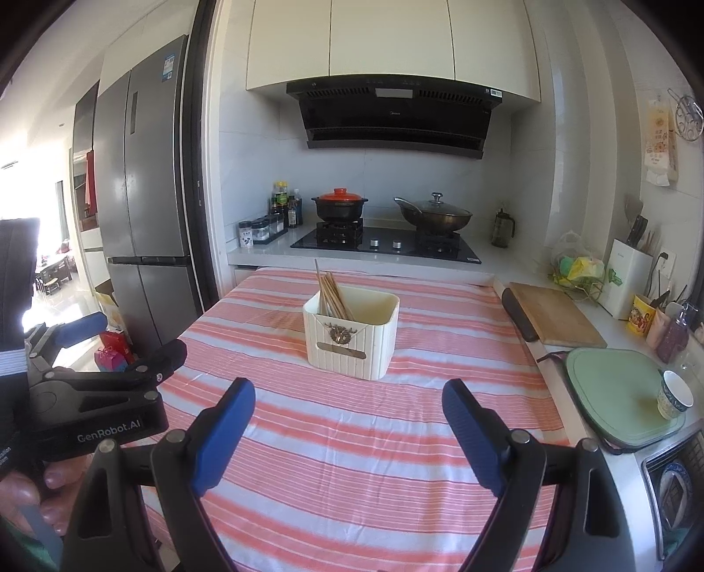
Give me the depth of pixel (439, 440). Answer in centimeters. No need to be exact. 37 centimeters
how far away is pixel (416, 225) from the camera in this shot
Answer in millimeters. 1064 millimeters
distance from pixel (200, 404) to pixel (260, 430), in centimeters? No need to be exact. 13 centimeters
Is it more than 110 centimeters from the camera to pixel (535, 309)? no
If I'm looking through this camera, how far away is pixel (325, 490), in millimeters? 298 millimeters
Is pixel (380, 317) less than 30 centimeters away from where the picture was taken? no
